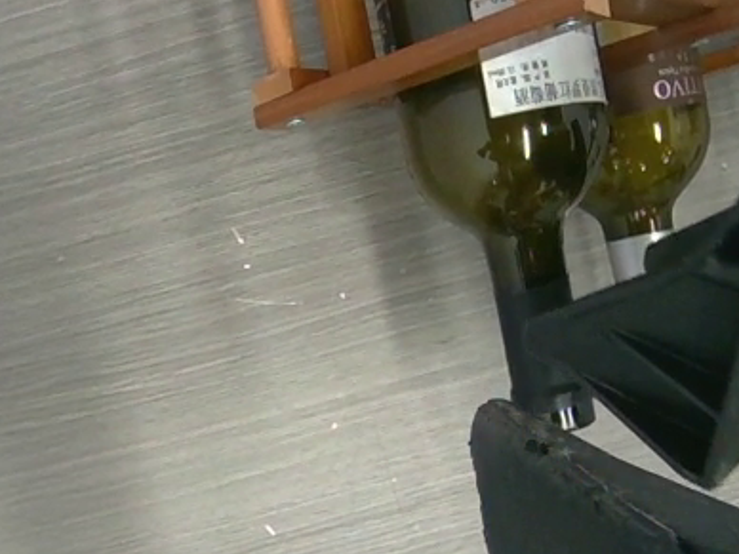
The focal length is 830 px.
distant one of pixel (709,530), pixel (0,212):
pixel (0,212)
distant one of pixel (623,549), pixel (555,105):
pixel (555,105)
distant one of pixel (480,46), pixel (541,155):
pixel (541,155)
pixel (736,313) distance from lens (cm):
23.1
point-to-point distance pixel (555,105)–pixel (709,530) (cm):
22.3
